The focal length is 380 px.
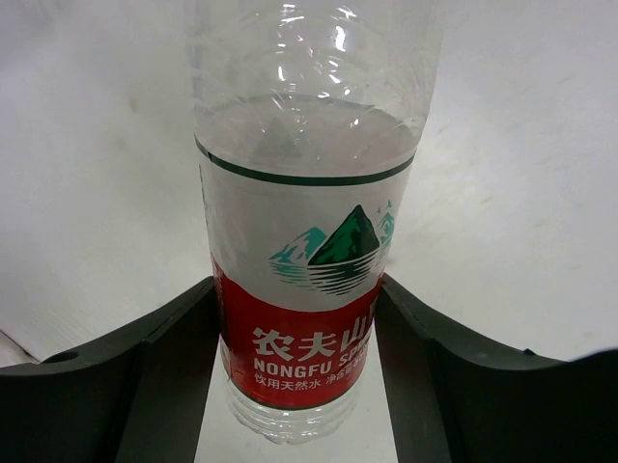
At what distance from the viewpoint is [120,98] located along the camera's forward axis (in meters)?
0.239

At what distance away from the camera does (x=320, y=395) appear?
12.5cm

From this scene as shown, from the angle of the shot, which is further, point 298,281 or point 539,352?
point 539,352

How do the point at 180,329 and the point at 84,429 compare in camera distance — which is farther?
the point at 180,329

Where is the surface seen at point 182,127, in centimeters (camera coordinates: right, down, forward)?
(-8.3, -6.9, 24.5)

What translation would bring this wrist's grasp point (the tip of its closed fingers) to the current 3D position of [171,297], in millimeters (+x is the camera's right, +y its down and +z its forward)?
(-99, 28, 135)

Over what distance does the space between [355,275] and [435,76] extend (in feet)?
0.596

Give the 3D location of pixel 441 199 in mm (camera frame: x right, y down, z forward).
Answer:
(89, -24, 258)

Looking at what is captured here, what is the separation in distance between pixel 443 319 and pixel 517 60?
0.207 m

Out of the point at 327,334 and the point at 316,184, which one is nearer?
the point at 316,184

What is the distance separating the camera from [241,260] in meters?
0.099

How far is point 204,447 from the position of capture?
33.4cm

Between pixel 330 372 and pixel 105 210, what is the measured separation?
21.5 cm

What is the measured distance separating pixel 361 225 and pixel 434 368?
37 millimetres

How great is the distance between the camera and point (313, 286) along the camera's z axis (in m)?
0.099

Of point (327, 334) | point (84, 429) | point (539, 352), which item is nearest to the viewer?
point (84, 429)

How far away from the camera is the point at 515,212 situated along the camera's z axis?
0.261 m

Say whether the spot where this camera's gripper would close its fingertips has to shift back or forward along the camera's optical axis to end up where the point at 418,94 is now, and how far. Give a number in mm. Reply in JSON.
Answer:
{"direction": "forward", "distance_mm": 56}

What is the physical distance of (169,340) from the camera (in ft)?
0.305

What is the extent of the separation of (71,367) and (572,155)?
0.291 m

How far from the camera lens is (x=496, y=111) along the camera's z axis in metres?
0.240

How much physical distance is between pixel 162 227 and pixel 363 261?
20.3 centimetres

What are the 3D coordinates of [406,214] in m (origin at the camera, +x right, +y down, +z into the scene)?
(0.065, -0.013, 0.262)

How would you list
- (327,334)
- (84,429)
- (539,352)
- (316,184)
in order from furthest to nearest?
(539,352) > (327,334) > (316,184) > (84,429)

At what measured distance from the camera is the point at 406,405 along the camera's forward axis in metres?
0.097

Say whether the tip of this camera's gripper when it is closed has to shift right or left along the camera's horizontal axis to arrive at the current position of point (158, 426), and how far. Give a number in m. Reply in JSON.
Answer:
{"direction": "left", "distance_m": 0.029}

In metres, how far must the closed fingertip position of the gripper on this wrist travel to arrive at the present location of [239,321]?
0.040
